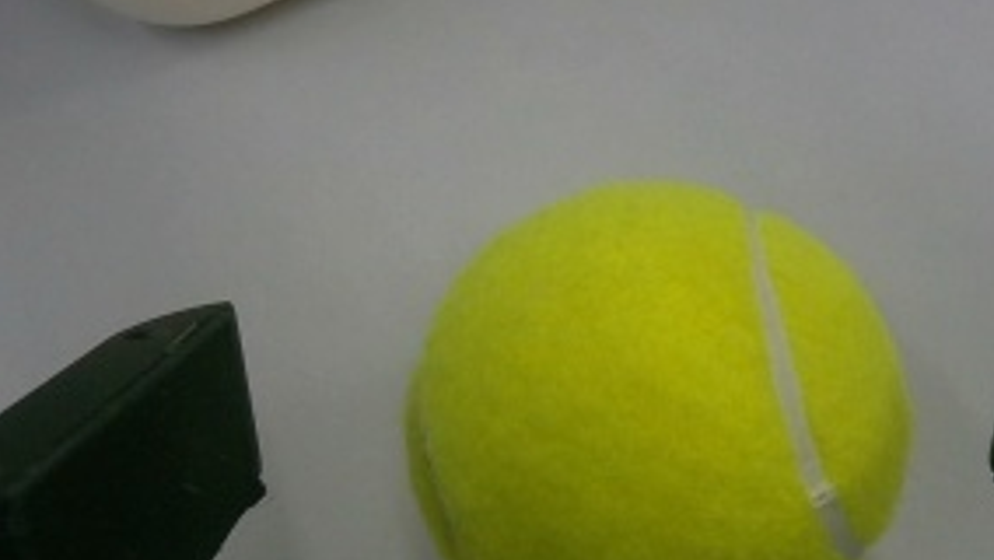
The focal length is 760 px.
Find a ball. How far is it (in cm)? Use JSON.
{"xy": [659, 432], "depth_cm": 7.8}
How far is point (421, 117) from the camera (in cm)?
17.2
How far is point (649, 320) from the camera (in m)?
0.081
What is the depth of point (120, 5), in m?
0.166
